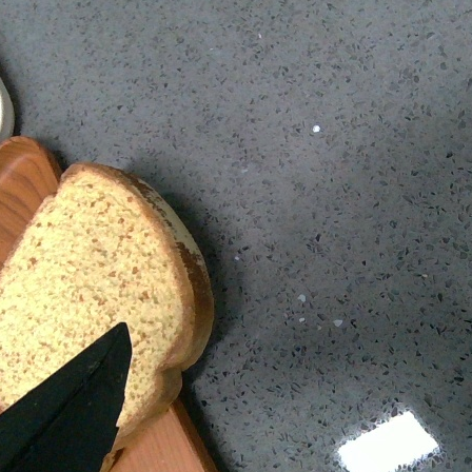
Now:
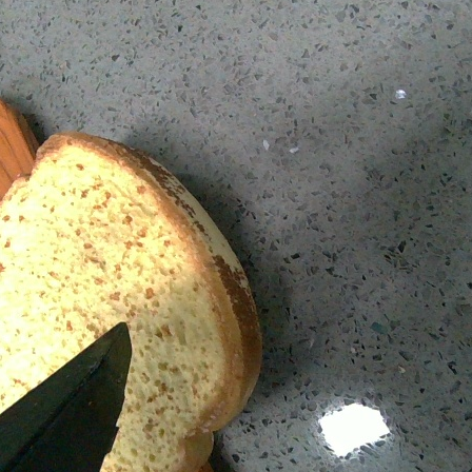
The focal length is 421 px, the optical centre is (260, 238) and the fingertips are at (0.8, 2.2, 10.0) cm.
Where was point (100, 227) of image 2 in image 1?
[103, 226]
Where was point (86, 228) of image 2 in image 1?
[94, 227]
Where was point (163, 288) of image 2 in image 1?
[143, 265]
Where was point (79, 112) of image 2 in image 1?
[93, 148]
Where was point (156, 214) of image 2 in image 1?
[139, 215]
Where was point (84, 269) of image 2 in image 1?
[92, 256]
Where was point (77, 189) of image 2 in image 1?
[88, 201]
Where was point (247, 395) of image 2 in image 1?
[202, 341]
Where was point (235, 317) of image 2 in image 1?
[190, 282]
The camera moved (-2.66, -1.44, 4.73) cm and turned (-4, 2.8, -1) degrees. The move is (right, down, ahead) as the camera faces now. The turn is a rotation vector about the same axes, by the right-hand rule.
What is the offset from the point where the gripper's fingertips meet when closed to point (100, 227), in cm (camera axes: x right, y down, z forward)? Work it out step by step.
Same point in image 1: (103, 226)
Lens distortion: small
Without the rotation = (103, 226) rotated by (4, -2.8, 1) degrees = (79, 193)
Disparity in y = 193 - 227 = -34 px
Pixels from centre = 193 - 238 = -45 px
Depth = (focal length * move down - pixels from centre * move ahead) / disparity = (421 * (-1.44) - (-45) * 4.73) / (-34) = (-606.24 - (-212.85)) / (-34) = -393.39 / (-34) = 11.6 cm
Right of the camera = (x - centre x) * depth / focal length = (100 - 260) * 11.6 / 421 = -4.4 cm
Down from the camera = (y - centre y) * depth / focal length = (227 - 238) * 11.6 / 421 = -0.3 cm
Offset = (right, down, depth) - fingertips = (-4.4, -0.3, 11.6) - (0.8, 2.2, 10.0) = (-5.2, -2.5, 1.6) cm
Would the fingertips close on that exact spot? no
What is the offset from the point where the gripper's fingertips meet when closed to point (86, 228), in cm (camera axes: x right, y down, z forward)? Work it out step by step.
Same point in image 1: (94, 227)
Lens distortion: small
Without the rotation = (94, 227) rotated by (4, -2.8, 1) degrees = (69, 194)
Disparity in y = 194 - 228 = -34 px
Pixels from centre = 194 - 238 = -44 px
Depth = (focal length * move down - pixels from centre * move ahead) / disparity = (421 * (-1.44) - (-44) * 4.73) / (-34) = (-606.24 - (-208.12)) / (-34) = -398.12 / (-34) = 11.7 cm
Right of the camera = (x - centre x) * depth / focal length = (86 - 260) * 11.7 / 421 = -4.8 cm
Down from the camera = (y - centre y) * depth / focal length = (228 - 238) * 11.7 / 421 = -0.3 cm
Offset = (right, down, depth) - fingertips = (-4.8, -0.3, 11.7) - (0.8, 2.2, 10.0) = (-5.6, -2.5, 1.7) cm
Would the fingertips close on that exact spot? no
